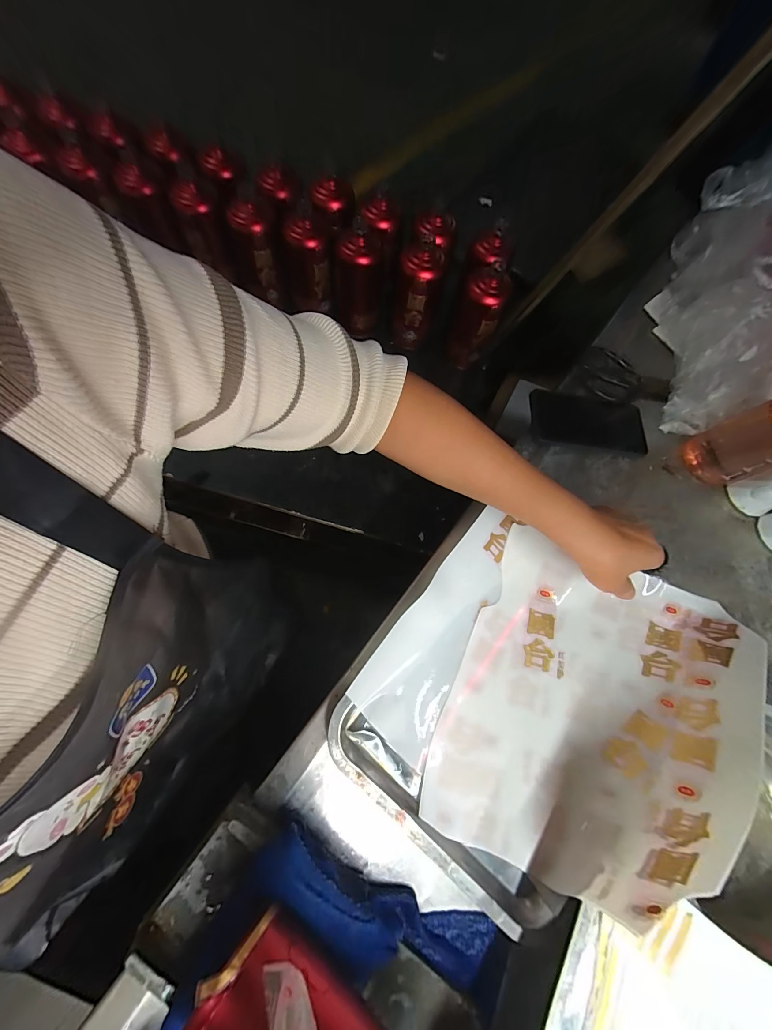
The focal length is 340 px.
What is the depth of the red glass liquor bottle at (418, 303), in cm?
61.1
